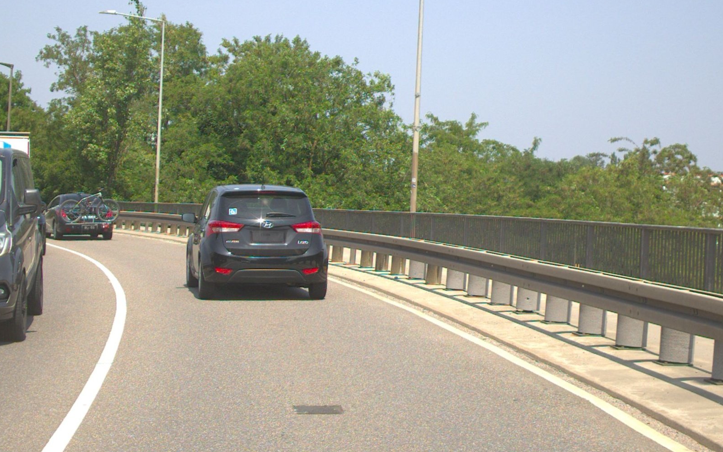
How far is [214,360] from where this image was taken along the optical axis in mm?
13805

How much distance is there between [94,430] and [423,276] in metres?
14.9

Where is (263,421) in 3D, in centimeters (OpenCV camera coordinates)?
(-64, 127, 1015)

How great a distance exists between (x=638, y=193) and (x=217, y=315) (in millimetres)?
55282

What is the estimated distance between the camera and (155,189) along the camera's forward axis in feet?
257

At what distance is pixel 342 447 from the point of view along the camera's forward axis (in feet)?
30.1

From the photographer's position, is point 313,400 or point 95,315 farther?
point 95,315

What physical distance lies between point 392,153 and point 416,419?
5916cm

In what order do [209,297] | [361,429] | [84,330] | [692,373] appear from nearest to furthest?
[361,429] → [692,373] → [84,330] → [209,297]

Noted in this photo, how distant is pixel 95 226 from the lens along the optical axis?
4578 centimetres

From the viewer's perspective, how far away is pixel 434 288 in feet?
73.3

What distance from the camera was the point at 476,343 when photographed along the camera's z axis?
15376 mm

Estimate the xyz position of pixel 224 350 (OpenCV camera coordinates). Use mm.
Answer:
(-1294, 1166, 14672)

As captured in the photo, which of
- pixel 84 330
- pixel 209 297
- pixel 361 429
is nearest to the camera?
pixel 361 429

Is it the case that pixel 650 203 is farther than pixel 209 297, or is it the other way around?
pixel 650 203

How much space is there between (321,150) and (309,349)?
5987 centimetres

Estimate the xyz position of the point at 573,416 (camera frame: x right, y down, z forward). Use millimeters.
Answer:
(1436, 1283, 10562)

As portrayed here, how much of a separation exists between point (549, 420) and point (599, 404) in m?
0.75

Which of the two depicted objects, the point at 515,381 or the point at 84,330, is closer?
the point at 515,381

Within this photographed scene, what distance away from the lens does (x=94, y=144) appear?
71807 millimetres

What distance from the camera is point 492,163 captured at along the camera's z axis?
241 feet

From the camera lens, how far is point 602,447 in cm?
927

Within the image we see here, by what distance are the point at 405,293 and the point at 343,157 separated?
4610cm
